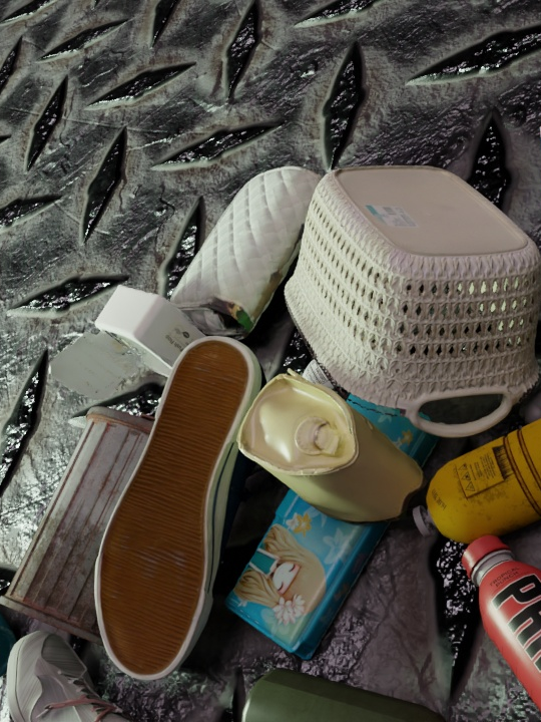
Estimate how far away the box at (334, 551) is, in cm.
79.9
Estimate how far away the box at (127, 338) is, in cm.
101.2
